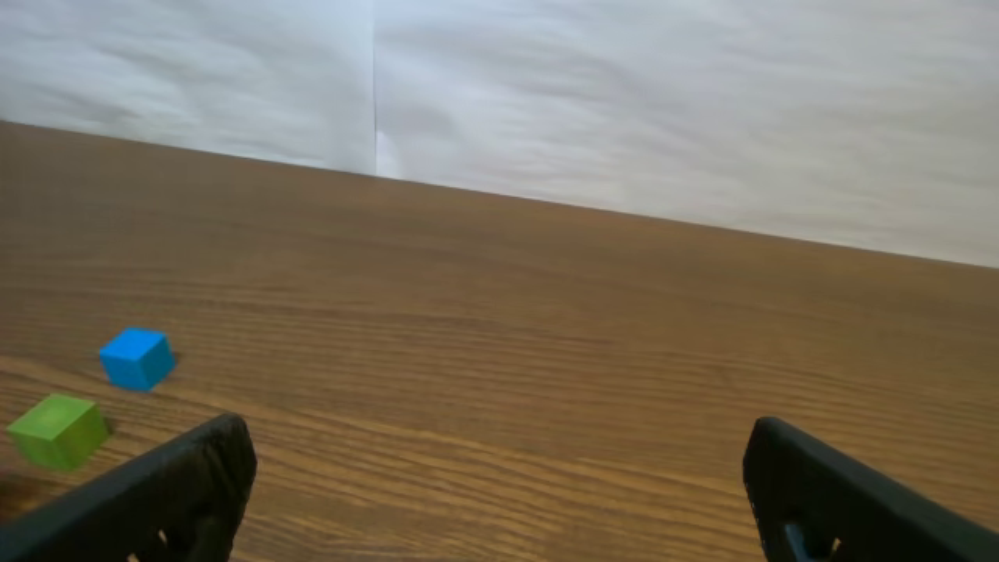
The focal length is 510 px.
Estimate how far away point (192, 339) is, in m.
0.366
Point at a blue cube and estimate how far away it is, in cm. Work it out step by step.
Pixel: (136, 358)
Opposite edges: (138, 328), (138, 391)
Size in the image = 391 − 328 = 63 px
Real size ≈ 4.0 cm
Depth = focal length × real size / size in the image = 510 × 4.0 / 63 = 32.4 cm
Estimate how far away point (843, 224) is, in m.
0.596
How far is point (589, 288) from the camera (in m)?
0.478
